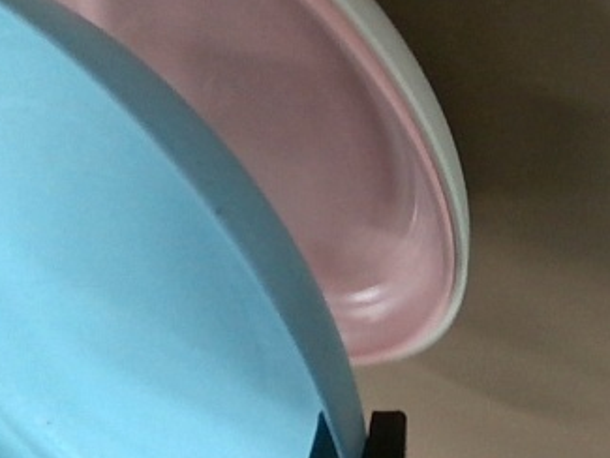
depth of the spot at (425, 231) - 0.21 meters.
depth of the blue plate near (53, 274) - 0.21 meters.
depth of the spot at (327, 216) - 0.24 meters.
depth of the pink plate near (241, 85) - 0.23 meters.
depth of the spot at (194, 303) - 0.18 meters.
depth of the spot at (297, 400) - 0.18 meters.
